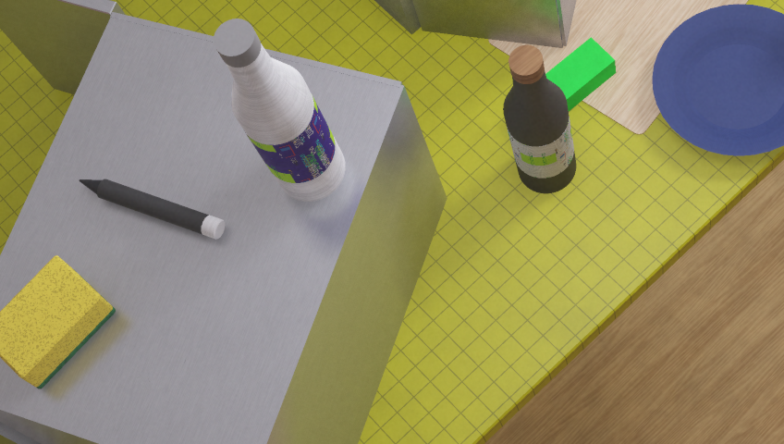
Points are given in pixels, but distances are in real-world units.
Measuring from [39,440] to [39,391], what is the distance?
199 mm

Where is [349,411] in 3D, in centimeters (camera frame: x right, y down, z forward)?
(-4.0, 17.6, 130.0)

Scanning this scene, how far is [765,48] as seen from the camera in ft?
4.676

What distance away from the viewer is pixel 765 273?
2194 mm

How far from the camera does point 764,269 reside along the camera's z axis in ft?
7.206

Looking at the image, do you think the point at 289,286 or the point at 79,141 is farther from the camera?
the point at 79,141

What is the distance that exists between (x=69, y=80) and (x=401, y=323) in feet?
1.509

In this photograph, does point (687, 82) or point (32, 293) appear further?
point (687, 82)

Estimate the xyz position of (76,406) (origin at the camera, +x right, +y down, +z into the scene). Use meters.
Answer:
(-0.261, 0.152, 1.150)

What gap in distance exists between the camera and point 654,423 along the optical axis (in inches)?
84.22

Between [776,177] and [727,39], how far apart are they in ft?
2.845

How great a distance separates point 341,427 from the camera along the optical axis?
4.237ft

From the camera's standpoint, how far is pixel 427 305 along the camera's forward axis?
1397 millimetres

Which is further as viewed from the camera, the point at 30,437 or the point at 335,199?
the point at 30,437

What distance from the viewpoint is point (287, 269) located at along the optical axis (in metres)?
1.160

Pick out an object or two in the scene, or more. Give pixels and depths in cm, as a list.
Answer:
- marker (156, 207): 118.5 cm
- bottle (538, 124): 128.0 cm

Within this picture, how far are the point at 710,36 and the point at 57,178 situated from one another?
67.4cm

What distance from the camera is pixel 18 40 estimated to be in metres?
1.460
